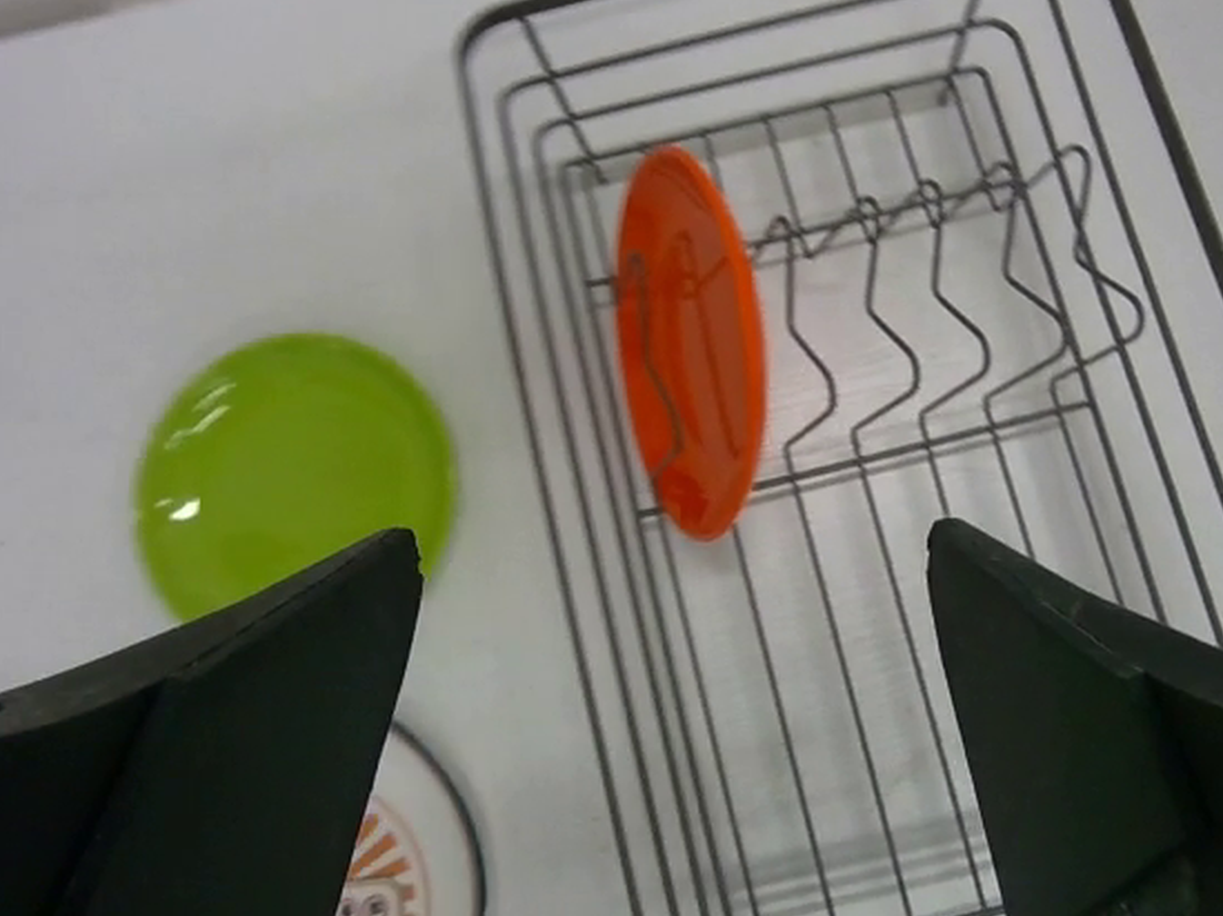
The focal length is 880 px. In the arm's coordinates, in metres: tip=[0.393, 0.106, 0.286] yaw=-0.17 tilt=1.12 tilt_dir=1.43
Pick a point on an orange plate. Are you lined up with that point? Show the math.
Orange plate: at (690, 343)
Where the gripper would land if it went straight down: (730, 606)
Error right in the image ≈ -0.009 m
Error up in the image ≈ 0.090 m
Image right, in the arm's axes = (cos(yaw), sin(yaw)) = (cos(-0.17), sin(-0.17)) = (0.986, -0.169)
Image up, in the arm's axes = (-sin(yaw), cos(yaw)) = (0.169, 0.986)
Move = error right × image right + error up × image up = -0.009 × (0.986, -0.169) + 0.090 × (0.169, 0.986) = (0.006, 0.090) m
Target = tip + move = (0.393, 0.106) + (0.006, 0.090) = (0.399, 0.196) m
Length of the move = √(0.006² + 0.090²) = 0.090 m
Lined up (within 0.02 m)? 0.090 ≥ 0.02, so no
